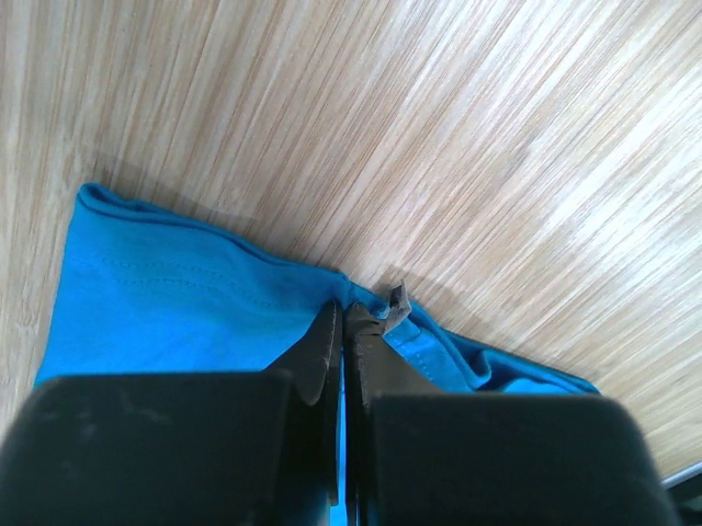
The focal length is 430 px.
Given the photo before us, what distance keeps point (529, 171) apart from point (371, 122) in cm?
5.0

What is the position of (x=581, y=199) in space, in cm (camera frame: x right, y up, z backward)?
(7.1, 1.9, -13.3)

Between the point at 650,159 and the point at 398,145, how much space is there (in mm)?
76

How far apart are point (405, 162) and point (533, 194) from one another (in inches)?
1.66

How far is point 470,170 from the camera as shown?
0.123 metres

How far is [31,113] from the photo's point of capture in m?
0.105

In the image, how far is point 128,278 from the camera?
0.131 meters

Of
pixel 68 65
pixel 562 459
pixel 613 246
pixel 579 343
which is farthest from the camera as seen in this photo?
pixel 579 343

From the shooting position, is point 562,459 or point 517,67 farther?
point 517,67

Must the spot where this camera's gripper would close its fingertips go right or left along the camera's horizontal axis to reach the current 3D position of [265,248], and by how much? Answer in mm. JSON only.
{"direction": "left", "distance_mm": 24}

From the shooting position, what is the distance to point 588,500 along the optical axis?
29mm

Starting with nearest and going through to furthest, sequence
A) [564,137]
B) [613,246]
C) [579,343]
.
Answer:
[564,137]
[613,246]
[579,343]

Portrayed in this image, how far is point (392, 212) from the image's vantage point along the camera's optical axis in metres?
0.130

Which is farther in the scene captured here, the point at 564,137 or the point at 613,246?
the point at 613,246

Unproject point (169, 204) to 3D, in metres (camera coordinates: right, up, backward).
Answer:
(-0.053, 0.017, -0.123)

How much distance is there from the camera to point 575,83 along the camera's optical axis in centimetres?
11.0

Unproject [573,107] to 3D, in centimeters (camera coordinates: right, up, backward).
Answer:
(5.9, 4.1, -11.4)

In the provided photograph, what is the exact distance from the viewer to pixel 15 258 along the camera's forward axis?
0.131 m

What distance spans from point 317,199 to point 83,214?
0.211ft

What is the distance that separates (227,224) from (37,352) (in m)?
0.095

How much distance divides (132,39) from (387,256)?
90mm

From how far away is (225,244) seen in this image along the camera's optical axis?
0.129m

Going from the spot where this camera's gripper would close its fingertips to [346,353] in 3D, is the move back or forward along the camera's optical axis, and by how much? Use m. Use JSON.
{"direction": "back", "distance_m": 0.041}

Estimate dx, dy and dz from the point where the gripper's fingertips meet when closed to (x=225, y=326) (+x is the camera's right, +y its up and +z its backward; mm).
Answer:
(-42, -4, -1)

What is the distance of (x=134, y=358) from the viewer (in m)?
0.158

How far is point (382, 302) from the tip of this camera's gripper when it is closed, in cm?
1.4
